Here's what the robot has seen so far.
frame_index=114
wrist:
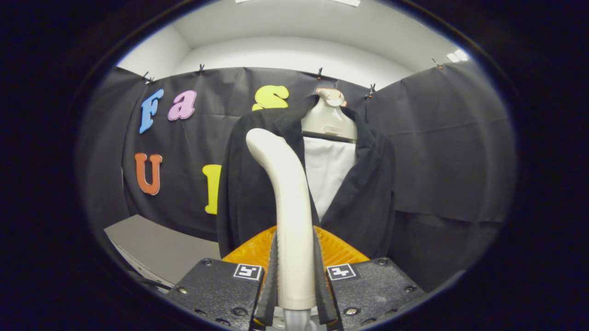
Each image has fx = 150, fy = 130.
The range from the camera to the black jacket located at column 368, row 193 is 28 cm.
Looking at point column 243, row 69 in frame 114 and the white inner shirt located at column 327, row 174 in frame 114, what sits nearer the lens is the white inner shirt located at column 327, row 174 in frame 114.
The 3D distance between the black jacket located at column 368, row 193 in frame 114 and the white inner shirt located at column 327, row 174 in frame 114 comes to 10 cm.
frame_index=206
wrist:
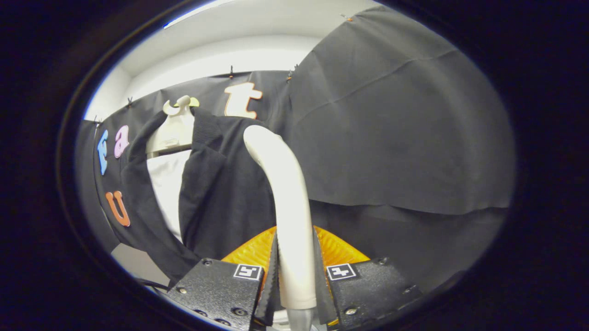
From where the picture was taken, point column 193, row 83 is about 56 cm away.
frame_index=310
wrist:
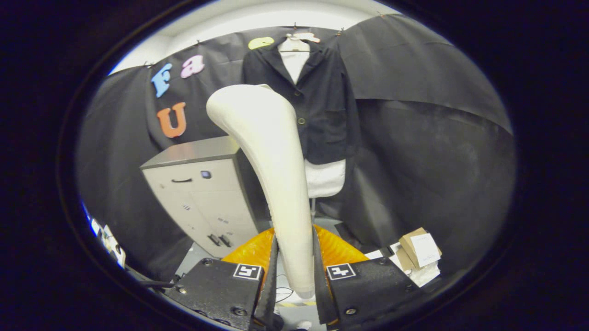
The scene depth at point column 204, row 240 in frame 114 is 41 cm.
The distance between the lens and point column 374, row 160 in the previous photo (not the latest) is 33 cm.
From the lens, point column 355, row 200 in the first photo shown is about 27 cm away.
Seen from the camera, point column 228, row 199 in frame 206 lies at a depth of 21 cm.
